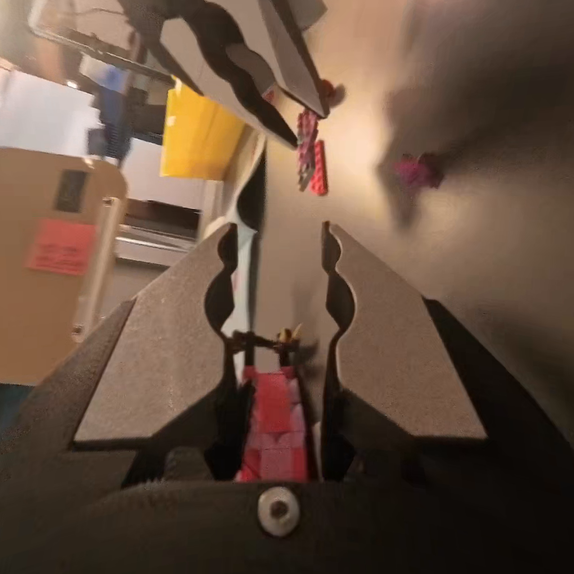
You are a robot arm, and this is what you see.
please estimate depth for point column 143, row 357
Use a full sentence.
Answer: Point column 143, row 357 has a depth from the camera of 79 mm.
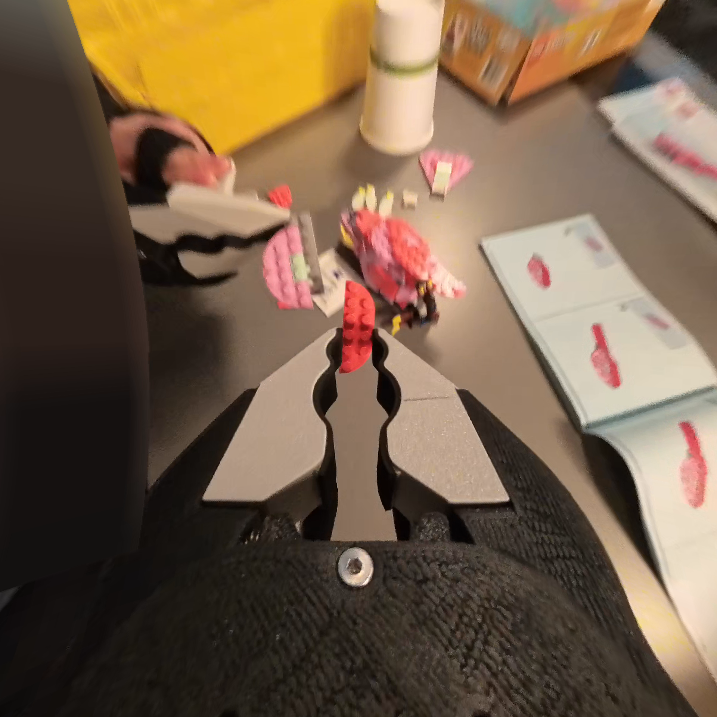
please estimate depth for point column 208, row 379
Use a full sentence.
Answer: Point column 208, row 379 has a depth from the camera of 257 mm.
